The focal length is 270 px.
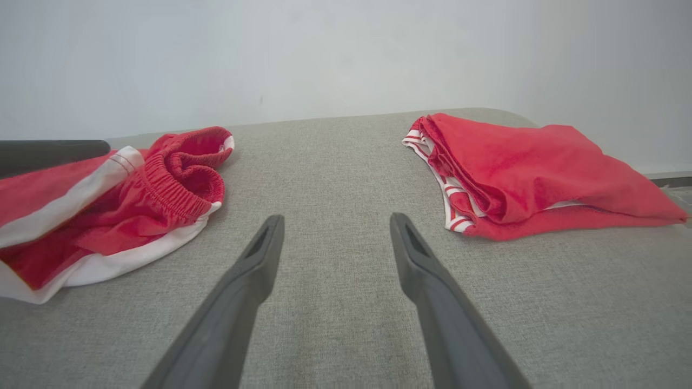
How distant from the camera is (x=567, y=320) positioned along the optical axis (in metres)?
0.159

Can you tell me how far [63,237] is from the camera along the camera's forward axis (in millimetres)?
187

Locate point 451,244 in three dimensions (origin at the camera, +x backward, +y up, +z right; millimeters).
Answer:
(-203, -23, 80)

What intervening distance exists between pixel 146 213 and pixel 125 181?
0.031m

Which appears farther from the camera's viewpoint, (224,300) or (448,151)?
(448,151)

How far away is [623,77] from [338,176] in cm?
74.1

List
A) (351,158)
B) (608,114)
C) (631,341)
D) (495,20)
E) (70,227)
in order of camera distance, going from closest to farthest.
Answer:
(631,341) < (70,227) < (351,158) < (495,20) < (608,114)

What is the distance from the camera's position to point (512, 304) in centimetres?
16.8

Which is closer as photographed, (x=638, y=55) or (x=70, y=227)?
(x=70, y=227)

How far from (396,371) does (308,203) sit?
0.495 feet

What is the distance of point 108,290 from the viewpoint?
18.6cm

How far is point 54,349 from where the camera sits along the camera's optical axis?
6.23 inches

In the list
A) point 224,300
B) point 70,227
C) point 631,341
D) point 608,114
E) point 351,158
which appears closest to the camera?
point 224,300

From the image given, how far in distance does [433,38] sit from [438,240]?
1.598ft

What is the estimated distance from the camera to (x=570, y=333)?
0.153m

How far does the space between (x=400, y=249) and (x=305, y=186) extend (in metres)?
0.183

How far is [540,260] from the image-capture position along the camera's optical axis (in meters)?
0.189

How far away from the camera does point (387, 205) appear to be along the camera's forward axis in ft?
0.780

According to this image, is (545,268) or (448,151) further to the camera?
(448,151)

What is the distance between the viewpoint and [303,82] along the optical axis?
55.1cm

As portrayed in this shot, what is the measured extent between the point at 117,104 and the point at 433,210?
69.5 centimetres

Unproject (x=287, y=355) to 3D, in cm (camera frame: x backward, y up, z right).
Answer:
(-15.2, -8.2, -3.4)

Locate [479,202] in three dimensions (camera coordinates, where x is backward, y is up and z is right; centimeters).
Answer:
(-20.8, 1.0, 10.4)
